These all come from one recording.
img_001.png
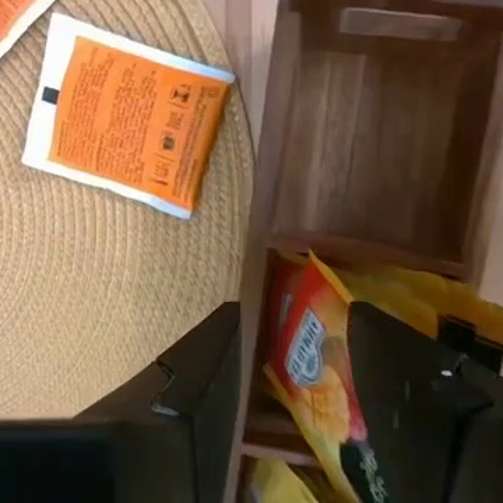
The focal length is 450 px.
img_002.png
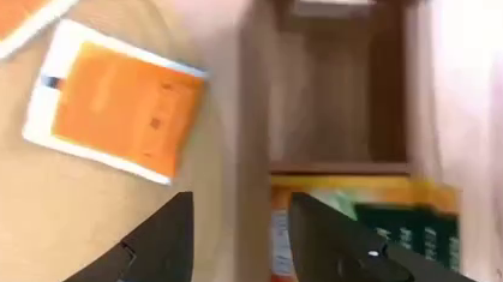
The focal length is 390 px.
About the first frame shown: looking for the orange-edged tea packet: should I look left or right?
Left

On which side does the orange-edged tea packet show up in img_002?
Left

